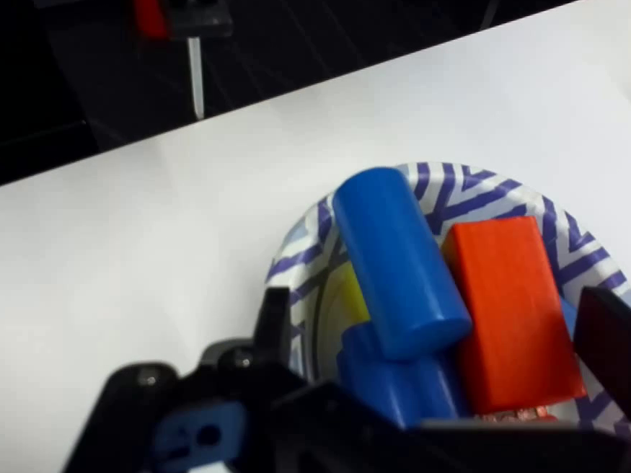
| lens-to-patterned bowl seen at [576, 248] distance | 21.9 cm |
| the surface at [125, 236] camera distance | 22.1 cm |
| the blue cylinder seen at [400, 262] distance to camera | 17.1 cm |
